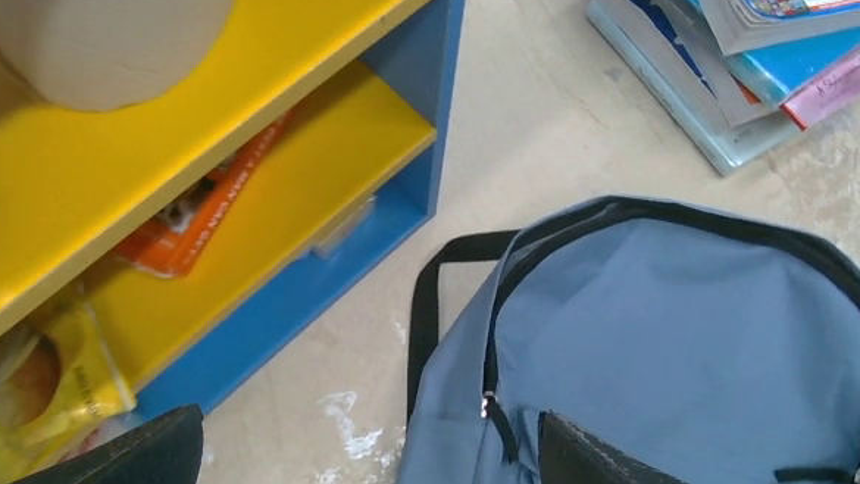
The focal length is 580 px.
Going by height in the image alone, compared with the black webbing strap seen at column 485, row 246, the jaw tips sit lower.
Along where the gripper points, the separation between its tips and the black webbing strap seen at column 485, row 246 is 313 mm.
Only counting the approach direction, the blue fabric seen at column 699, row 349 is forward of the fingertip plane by 201 mm.
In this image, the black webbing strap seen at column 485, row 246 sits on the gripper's right.
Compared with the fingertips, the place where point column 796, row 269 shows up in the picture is higher.
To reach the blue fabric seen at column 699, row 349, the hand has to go right.
